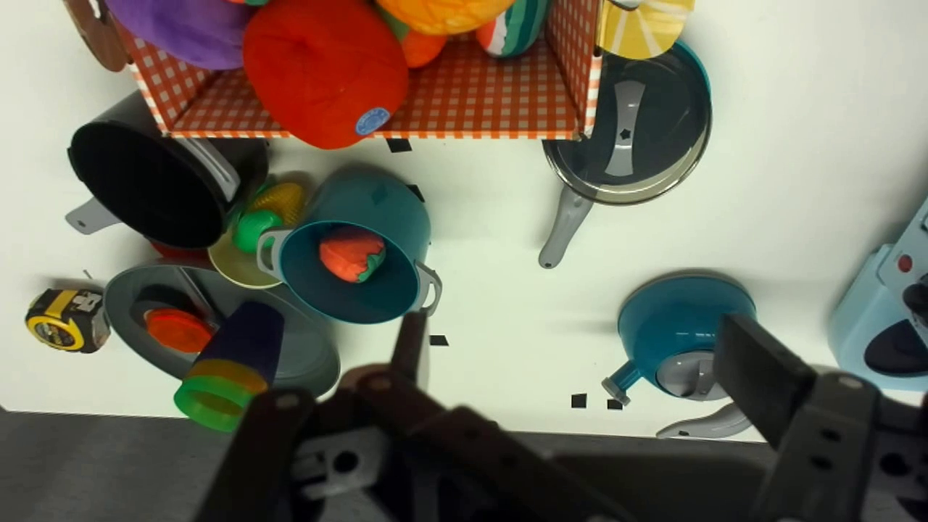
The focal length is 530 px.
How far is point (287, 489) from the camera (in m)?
0.090
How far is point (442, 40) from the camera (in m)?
0.332
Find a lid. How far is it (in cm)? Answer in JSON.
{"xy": [623, 165], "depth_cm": 38.6}
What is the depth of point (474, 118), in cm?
31.2
